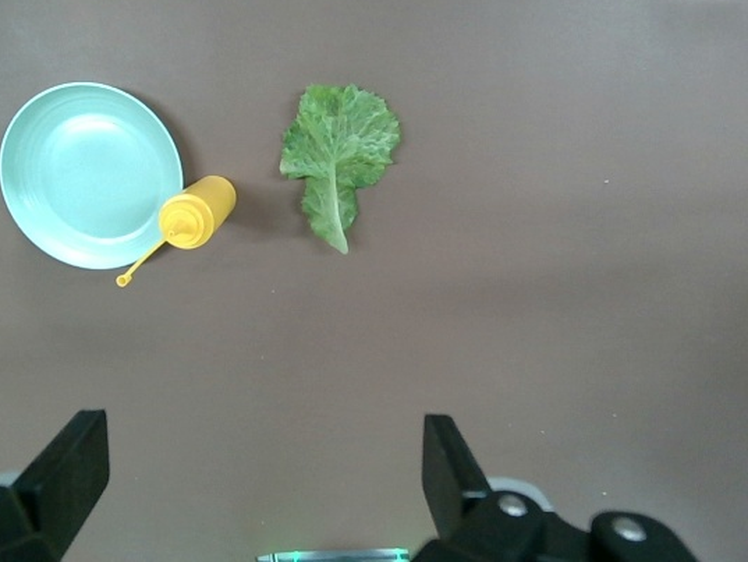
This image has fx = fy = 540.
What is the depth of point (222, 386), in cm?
64.8
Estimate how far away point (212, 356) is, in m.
0.640
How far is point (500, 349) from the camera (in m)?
0.623
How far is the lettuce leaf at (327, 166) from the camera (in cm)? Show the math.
Real span ≈ 14.0 cm
Opposite edges: (305, 212), (365, 91)
Span in pixels = √((365 - 305)² + (212 - 91)²) = 135 px
Distance = focal length · real span / span in pixels = 540 · 14.0 / 135 = 56.0 cm
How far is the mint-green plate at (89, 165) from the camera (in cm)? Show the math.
Real span ≈ 19.8 cm
Opposite edges: (51, 255), (124, 92)
Span in pixels = √((124 - 51)² + (255 - 92)²) = 179 px
Distance = focal length · real span / span in pixels = 540 · 19.8 / 179 = 59.7 cm
